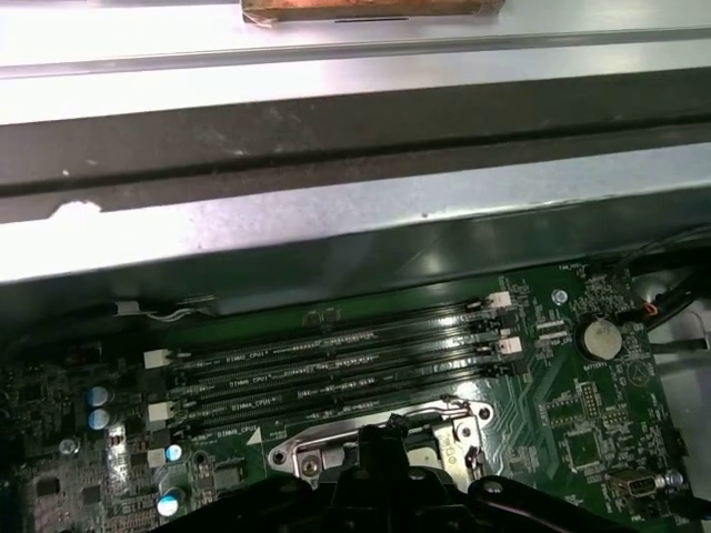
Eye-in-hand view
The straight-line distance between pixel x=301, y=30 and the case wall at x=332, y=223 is 23.7 centimeters.
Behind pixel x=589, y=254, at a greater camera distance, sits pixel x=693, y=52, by 6.1 centimeters.
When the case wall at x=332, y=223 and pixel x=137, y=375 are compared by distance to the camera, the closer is the case wall at x=332, y=223.
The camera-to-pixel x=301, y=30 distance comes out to 25.0 centimeters.
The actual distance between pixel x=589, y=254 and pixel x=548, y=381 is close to 6.6 centimeters.
